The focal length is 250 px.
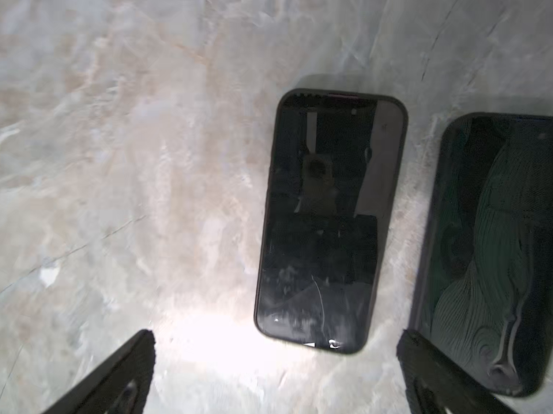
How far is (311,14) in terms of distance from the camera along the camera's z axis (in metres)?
0.15

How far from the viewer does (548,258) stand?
0.455ft

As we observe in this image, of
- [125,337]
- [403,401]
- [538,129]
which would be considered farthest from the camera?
[125,337]

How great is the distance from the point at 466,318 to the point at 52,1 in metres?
0.34

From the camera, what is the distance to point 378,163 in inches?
5.65

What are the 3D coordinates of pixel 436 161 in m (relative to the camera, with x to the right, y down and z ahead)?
(0.096, -0.026, 0.148)

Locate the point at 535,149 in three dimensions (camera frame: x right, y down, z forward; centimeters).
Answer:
(13.8, -2.9, 13.2)

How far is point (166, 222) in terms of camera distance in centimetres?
17.6

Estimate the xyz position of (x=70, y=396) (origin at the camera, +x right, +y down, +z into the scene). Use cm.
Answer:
(-5.3, 4.5, 6.3)

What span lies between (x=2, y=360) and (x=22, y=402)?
0.04m

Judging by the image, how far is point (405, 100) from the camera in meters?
0.15

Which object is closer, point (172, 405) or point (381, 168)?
point (381, 168)

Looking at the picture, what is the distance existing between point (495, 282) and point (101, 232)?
262mm

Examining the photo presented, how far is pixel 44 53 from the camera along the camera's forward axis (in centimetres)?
17.5

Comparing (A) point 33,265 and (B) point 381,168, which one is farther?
(A) point 33,265

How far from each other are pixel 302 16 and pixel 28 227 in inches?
9.81

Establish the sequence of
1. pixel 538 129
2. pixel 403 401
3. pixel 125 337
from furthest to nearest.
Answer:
pixel 125 337 → pixel 403 401 → pixel 538 129

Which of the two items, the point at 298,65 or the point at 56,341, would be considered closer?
the point at 298,65

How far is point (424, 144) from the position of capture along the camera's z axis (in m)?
0.15

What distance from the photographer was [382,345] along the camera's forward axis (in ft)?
0.54

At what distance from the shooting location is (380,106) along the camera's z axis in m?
0.14

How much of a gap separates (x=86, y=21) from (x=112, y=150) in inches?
3.30

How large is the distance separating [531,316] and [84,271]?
29.9 cm
